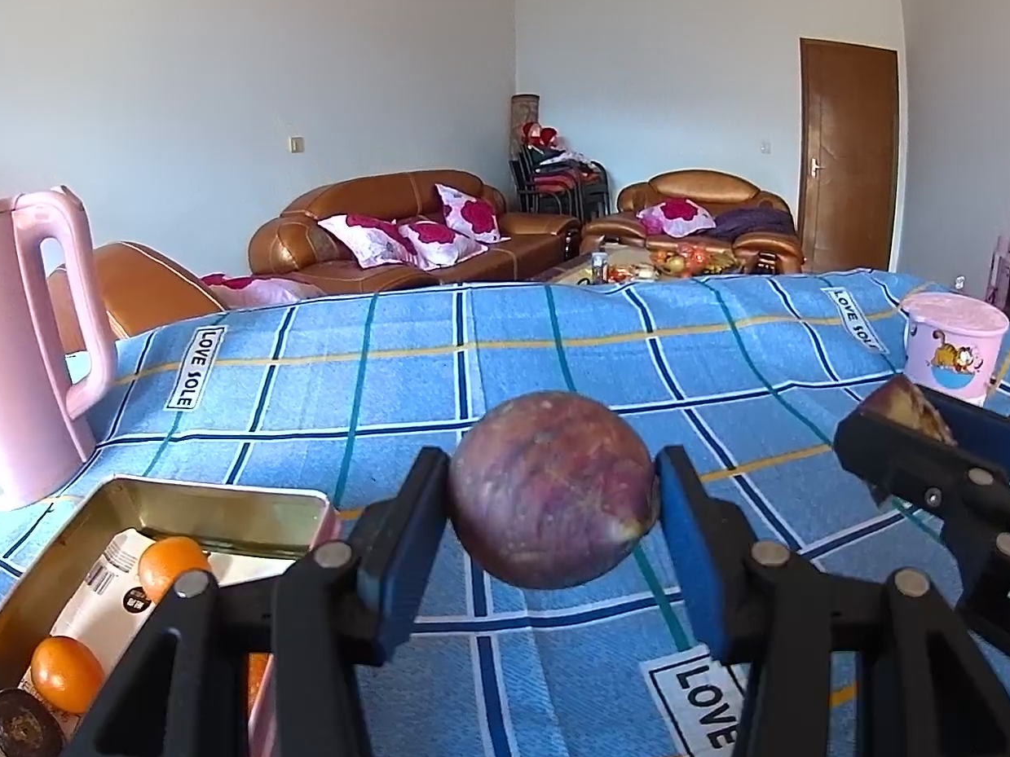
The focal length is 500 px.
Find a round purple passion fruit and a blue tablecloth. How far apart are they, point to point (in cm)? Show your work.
Round purple passion fruit: at (554, 490), depth ≈ 9.5 cm
Blue tablecloth: at (566, 345), depth ≈ 39.5 cm
Offset in the image plane ≈ 2.3 cm
Depth offset = 39.5 - 9.5 = 30.0 cm
Distance = √(offset in the image plane² + depth offset²) = √(2.3² + 30.0²) = 30.1 cm
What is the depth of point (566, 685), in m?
0.152
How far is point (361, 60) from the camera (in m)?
2.632
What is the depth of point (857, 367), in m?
0.392
